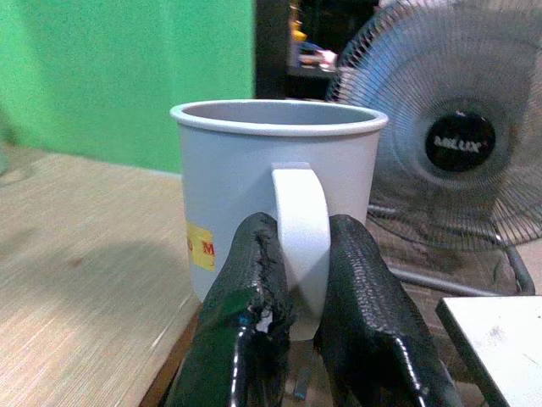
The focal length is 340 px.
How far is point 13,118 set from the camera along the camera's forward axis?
1.375 feet

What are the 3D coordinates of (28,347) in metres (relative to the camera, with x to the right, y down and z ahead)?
(-0.144, 0.087, 0.203)

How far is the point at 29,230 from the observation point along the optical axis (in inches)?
11.91

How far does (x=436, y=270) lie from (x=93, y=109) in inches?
24.29

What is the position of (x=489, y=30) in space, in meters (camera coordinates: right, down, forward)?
(0.295, -0.229, 0.453)

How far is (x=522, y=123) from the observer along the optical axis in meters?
0.470

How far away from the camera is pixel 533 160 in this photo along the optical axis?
0.484m

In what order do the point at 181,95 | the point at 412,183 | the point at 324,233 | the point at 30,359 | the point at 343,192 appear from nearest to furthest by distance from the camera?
the point at 324,233
the point at 343,192
the point at 30,359
the point at 181,95
the point at 412,183

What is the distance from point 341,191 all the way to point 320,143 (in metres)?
0.021

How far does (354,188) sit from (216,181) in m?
0.048

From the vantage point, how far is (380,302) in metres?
0.061

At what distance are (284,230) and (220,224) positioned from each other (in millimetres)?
47

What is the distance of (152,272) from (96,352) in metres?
0.069

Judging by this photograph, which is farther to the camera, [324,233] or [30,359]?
[30,359]

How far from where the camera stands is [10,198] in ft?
1.142

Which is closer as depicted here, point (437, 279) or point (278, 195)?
point (278, 195)

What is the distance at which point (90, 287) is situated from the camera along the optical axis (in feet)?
0.801

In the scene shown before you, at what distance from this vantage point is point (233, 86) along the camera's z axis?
320 mm

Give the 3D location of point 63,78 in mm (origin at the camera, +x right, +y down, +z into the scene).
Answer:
(-224, -133, 367)

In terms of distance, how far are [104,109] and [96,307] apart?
0.772ft

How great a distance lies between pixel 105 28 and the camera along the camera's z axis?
32.4cm

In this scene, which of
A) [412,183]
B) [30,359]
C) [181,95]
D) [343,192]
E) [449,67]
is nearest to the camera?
[343,192]

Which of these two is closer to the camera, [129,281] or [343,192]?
[343,192]
